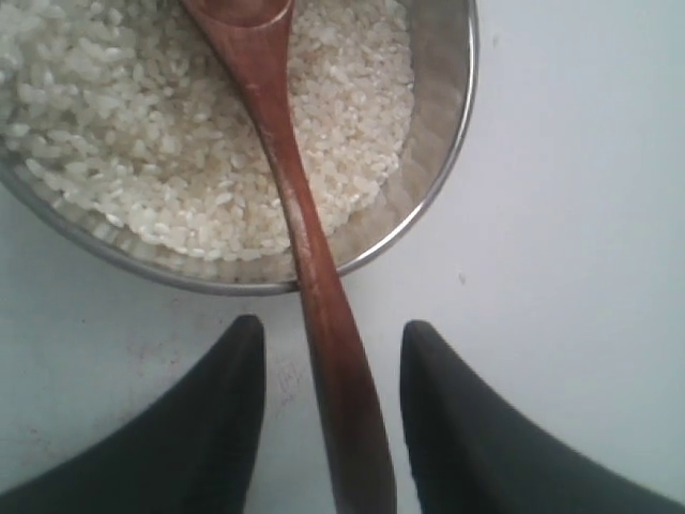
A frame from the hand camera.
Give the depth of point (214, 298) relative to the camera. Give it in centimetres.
18.3 centimetres
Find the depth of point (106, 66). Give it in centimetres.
12.5 centimetres
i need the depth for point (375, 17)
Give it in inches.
6.4 inches
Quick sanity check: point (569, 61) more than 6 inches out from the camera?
Yes
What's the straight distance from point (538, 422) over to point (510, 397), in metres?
0.027 metres
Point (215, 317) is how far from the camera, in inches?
7.2 inches
